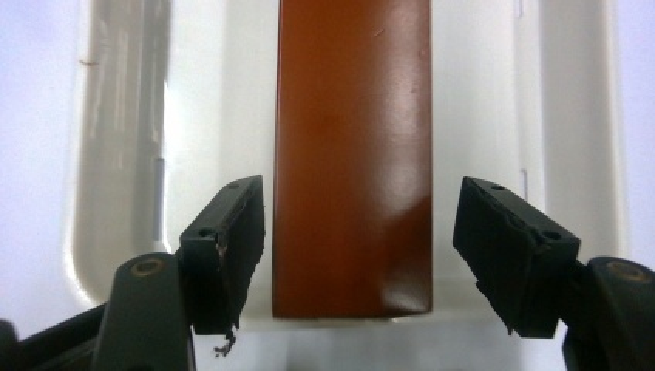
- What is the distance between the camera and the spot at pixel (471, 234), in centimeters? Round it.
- The camera is 9 cm from the spot at pixel (471, 234).
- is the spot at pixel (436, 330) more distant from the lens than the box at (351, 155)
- Yes
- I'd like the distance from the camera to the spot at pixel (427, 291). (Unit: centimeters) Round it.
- It's 10 cm away.
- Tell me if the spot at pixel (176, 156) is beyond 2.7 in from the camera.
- Yes
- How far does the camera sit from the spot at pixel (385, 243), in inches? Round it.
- About 4 in.
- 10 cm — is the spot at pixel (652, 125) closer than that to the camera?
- No
